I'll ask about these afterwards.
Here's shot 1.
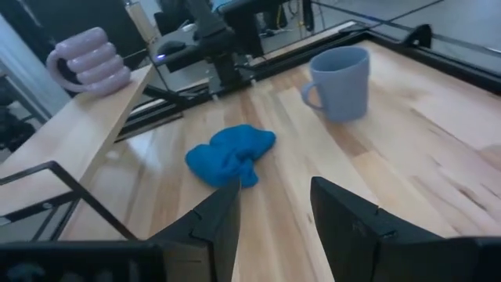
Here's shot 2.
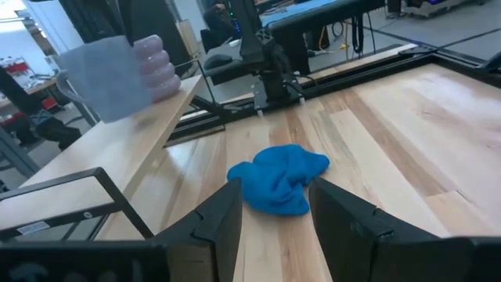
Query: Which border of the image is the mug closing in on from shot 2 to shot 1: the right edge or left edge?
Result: Right edge
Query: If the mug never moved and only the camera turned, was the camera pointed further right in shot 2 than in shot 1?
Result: Yes
